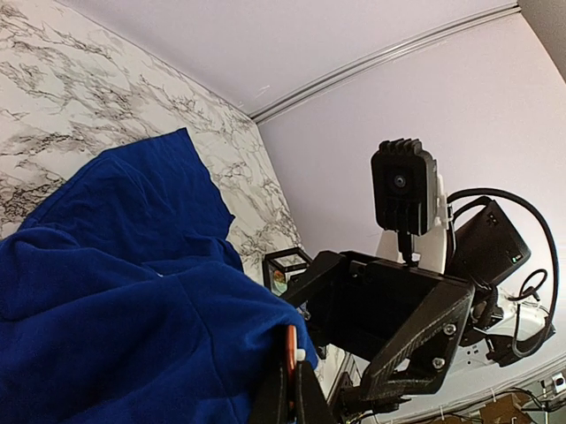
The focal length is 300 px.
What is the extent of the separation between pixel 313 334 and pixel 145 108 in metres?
0.38

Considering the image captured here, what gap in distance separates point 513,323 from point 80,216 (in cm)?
48.6

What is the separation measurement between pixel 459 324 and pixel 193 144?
17.79 inches

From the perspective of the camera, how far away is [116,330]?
0.383 ft

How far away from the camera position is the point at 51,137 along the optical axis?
0.707 feet

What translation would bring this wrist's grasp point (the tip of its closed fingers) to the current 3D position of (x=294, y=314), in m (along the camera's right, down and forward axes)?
(0.001, -0.021, 0.005)

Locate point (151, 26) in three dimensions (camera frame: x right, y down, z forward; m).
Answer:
(-0.238, -0.332, 0.406)

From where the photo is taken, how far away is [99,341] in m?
0.12

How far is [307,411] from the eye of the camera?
0.206 ft

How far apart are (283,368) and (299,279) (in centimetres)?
9.1

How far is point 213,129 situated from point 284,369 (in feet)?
1.79

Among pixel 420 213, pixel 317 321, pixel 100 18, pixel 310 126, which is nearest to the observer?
pixel 420 213

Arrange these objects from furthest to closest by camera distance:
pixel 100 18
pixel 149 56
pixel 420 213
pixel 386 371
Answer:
pixel 149 56
pixel 100 18
pixel 420 213
pixel 386 371

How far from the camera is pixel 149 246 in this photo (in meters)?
0.29

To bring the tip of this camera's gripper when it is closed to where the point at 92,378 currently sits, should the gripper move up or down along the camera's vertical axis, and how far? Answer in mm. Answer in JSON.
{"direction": "down", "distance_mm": 32}

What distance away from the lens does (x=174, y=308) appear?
11.1cm

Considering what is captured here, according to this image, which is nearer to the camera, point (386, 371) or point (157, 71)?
point (386, 371)

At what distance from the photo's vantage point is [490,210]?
205 mm

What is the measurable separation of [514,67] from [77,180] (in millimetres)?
1027

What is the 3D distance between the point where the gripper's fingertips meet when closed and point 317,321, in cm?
9.8

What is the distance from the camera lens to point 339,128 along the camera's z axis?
2.635ft

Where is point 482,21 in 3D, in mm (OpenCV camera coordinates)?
(584, -593, 635)

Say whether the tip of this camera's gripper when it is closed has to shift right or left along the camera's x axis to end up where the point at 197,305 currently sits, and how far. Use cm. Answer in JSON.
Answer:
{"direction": "left", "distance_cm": 3.6}

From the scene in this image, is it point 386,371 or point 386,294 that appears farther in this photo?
point 386,294

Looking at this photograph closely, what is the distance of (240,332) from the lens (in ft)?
0.30

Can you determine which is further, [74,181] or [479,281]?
[74,181]

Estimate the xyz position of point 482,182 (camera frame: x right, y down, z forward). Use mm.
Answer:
(509, -93, 670)
